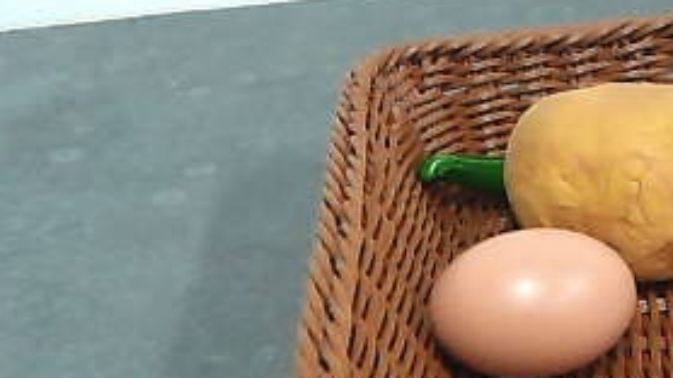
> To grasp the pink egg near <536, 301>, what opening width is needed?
Something like 5.8 cm.
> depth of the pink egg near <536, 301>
Roughly 30.4 cm from the viewpoint.
